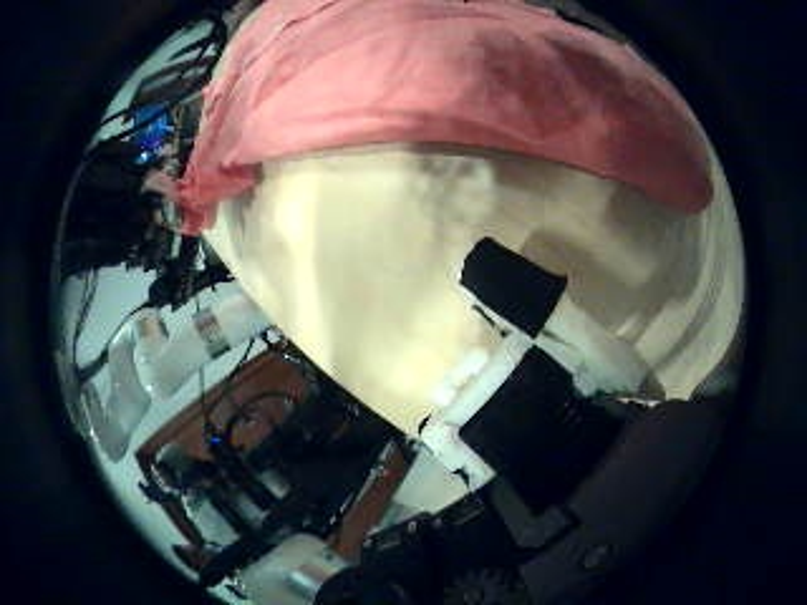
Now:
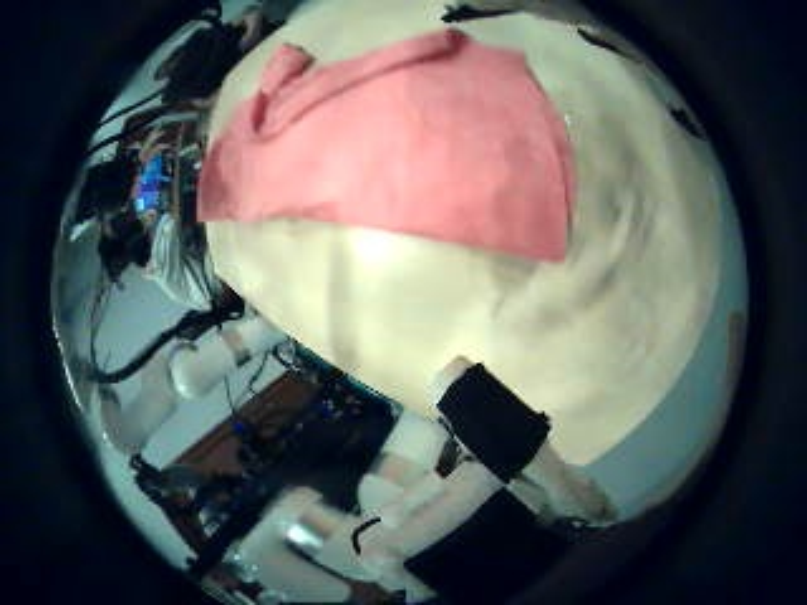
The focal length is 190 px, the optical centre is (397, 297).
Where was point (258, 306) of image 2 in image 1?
[241, 281]
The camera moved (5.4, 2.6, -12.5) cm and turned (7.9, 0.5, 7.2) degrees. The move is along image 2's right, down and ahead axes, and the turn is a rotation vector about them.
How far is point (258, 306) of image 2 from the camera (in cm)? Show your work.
Match in image 1: (241, 281)
Lens distortion: too large to triangulate
Depth ~ 42.3 cm
